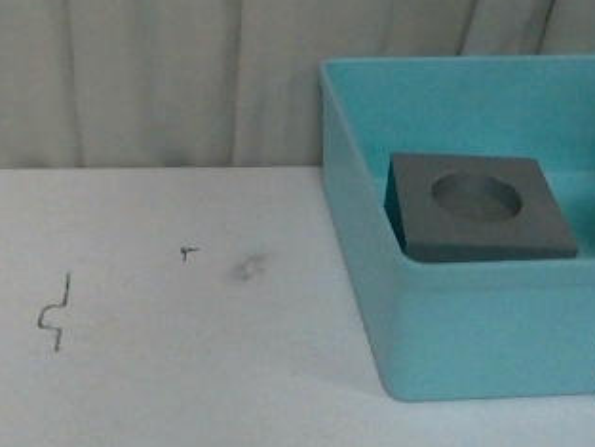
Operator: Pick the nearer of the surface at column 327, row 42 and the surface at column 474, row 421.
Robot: The surface at column 474, row 421
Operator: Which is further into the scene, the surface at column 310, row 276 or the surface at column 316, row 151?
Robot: The surface at column 316, row 151
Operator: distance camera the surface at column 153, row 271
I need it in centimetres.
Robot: 50.7 centimeters
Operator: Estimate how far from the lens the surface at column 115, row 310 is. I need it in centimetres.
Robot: 47.5 centimeters
